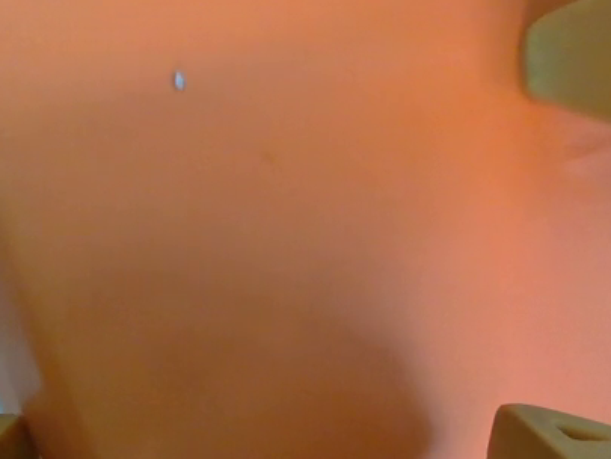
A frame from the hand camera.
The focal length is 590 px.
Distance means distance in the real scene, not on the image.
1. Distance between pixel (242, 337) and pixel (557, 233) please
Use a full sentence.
A string stretched from pixel (242, 337) to pixel (557, 233) would measure 7.7 cm.
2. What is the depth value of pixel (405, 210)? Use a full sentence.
From where the picture was taken, pixel (405, 210) is about 10.2 cm away.
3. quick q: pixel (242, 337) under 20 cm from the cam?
Yes.
